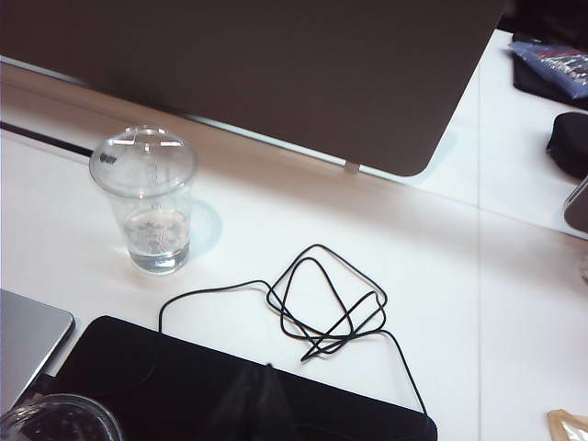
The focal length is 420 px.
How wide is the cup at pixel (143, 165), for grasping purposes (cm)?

8.3 centimetres

